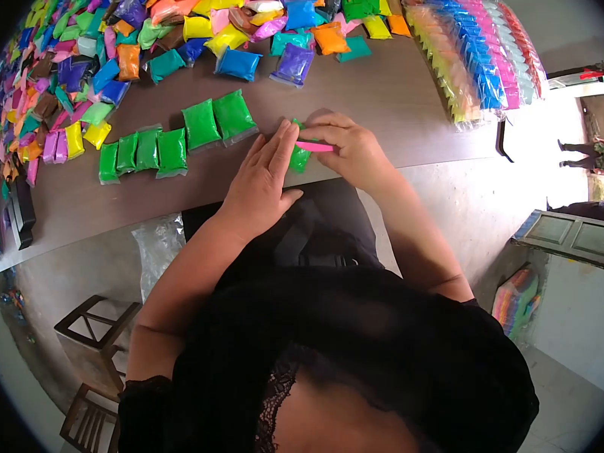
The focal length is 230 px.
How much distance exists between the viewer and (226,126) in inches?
12.14

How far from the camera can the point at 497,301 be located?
1.248m

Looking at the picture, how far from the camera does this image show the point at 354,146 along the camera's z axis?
0.894 feet

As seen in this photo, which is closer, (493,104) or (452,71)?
(493,104)

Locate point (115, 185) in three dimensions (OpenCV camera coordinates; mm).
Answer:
(-315, -64, 292)

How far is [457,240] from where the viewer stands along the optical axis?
46.11 inches

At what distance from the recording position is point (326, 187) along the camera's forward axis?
45.0 cm

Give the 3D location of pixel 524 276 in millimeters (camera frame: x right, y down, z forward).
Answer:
(1652, 401, 1104)

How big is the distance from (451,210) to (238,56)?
1276mm

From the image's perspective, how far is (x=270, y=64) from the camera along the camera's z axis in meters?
0.306

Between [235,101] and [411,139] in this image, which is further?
[411,139]

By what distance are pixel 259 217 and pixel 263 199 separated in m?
0.023

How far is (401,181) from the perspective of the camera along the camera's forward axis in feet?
0.942

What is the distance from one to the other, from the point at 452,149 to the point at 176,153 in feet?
1.646

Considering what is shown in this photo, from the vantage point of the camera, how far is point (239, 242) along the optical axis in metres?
0.282

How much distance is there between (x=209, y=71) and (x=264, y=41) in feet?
0.336

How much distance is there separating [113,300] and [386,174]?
4.320ft

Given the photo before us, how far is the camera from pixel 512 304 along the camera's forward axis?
111.8cm

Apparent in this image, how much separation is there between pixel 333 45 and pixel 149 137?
320mm

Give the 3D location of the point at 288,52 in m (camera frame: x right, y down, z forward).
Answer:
(-0.024, -0.265, 0.281)
